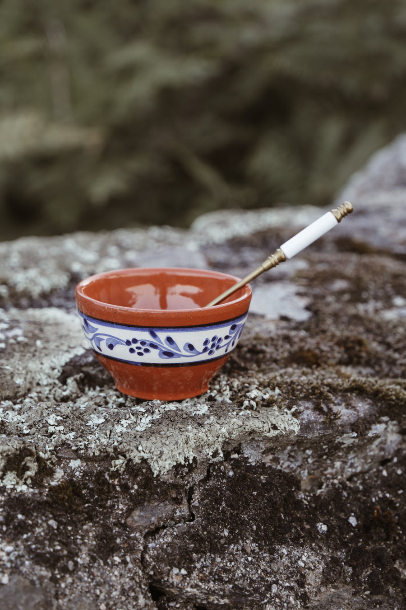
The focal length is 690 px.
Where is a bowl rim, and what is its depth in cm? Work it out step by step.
Location: (160, 312)
Edge pixels: (75, 293), (251, 295)
Size in pixels = √((251 - 75)² + (295 - 293)²) = 176 px
Real size ≈ 11.8 cm
Distance = focal length · real size / size in pixels = 690 · 11.8 / 176 = 46.3 cm
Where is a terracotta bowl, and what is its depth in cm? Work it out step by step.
Location: (162, 327)
Edge pixels: (81, 321), (241, 332)
Size in pixels = √((241 - 81)² + (332 - 321)²) = 160 px
Real size ≈ 10.8 cm
Distance = focal length · real size / size in pixels = 690 · 10.8 / 160 = 46.6 cm
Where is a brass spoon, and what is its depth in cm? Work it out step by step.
Location: (292, 246)
Edge pixels: (205, 306), (350, 205)
Size in pixels = √((350 - 205)² + (306 - 205)²) = 177 px
Real size ≈ 11.9 cm
Distance = focal length · real size / size in pixels = 690 · 11.9 / 177 = 46.4 cm
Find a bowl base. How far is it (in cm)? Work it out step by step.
Location: (162, 379)
Edge pixels: (113, 378), (209, 379)
Size in pixels = √((209 - 113)² + (379 - 378)²) = 96 px
Real size ≈ 6.6 cm
Distance = focal length · real size / size in pixels = 690 · 6.6 / 96 = 47.4 cm
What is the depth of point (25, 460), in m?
0.434
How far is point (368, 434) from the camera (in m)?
0.492
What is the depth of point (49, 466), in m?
0.436
